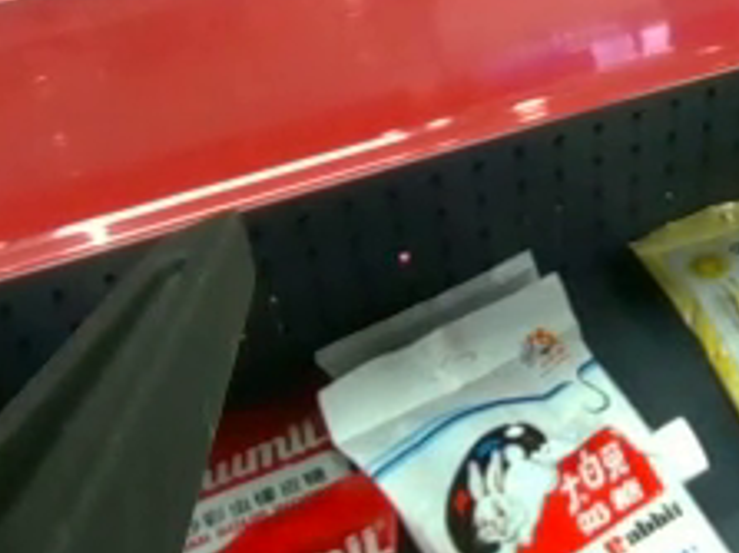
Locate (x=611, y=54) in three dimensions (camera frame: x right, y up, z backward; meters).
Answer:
(0.039, 0.036, -0.171)

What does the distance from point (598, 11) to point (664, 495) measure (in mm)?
387

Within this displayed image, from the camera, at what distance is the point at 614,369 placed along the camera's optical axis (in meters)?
0.61

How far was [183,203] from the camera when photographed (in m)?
0.17

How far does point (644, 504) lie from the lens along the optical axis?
0.51 metres

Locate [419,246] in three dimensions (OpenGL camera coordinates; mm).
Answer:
(30, 17, -626)

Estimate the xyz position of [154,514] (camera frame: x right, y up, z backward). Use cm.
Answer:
(-2.0, -2.3, -10.7)

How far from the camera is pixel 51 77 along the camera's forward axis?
0.517 ft

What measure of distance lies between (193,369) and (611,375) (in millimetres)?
515

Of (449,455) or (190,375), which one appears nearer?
(190,375)

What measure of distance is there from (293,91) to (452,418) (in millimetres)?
397

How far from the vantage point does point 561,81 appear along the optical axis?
17.2 cm

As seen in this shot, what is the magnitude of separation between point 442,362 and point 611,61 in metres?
0.40

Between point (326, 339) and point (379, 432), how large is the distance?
0.324ft

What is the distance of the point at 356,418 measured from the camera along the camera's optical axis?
0.55 metres

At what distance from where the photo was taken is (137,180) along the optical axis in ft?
0.54

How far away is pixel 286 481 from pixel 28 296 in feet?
0.52

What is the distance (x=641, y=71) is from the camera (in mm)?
174

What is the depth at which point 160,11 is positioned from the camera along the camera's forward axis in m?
0.16
